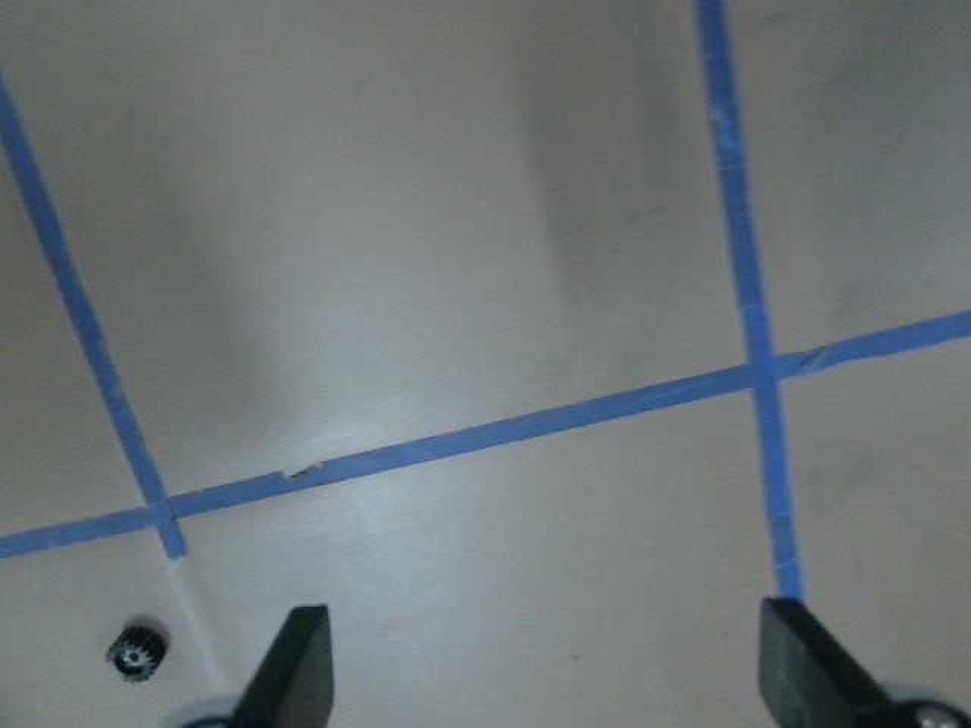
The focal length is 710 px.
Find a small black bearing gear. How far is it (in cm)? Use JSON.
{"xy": [137, 652], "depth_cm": 30.7}
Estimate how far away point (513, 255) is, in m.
0.258
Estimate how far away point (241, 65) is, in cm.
24.2
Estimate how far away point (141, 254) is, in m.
0.262
